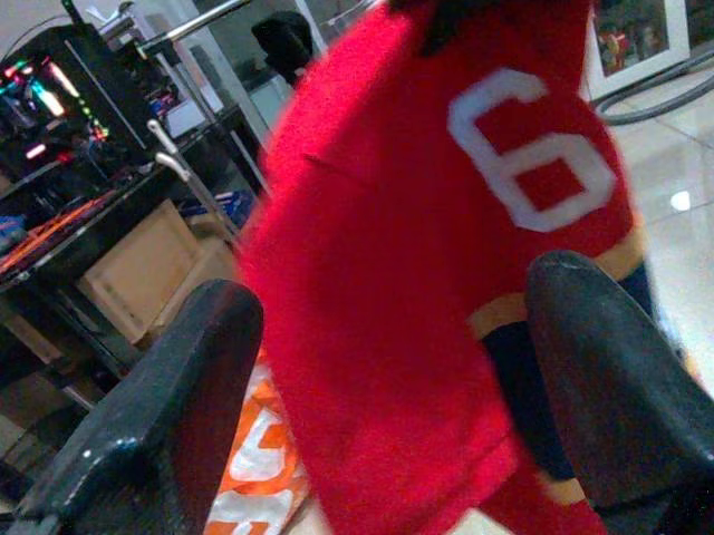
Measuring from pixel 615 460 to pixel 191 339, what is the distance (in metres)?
0.07

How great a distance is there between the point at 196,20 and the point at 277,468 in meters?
0.89

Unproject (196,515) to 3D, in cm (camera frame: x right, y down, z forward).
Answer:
(-2.6, 3.9, 7.1)

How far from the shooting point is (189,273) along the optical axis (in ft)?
4.15

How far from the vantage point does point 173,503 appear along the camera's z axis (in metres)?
0.07

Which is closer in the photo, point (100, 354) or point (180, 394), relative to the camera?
point (180, 394)

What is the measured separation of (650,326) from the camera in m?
0.07

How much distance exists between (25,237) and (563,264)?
3.930ft

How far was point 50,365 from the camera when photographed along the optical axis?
3.545 feet

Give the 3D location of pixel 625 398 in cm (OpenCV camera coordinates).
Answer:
(3.7, 1.9, 6.5)

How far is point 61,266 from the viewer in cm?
95.0

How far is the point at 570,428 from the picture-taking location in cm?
8.1

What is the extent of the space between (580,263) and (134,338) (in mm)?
1128

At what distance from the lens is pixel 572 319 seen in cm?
7.7

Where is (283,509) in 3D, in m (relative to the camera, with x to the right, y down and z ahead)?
(-0.155, 0.488, 0.910)

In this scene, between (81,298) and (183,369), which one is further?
(81,298)

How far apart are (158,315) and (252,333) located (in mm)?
1137

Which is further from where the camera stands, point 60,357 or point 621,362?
point 60,357

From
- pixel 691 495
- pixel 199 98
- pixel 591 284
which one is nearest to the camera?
pixel 691 495

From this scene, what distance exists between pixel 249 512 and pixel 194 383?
953mm

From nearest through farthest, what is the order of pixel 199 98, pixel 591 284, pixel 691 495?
pixel 691 495 < pixel 591 284 < pixel 199 98

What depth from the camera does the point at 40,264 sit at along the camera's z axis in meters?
0.91

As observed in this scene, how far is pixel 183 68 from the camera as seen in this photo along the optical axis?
84.4 centimetres
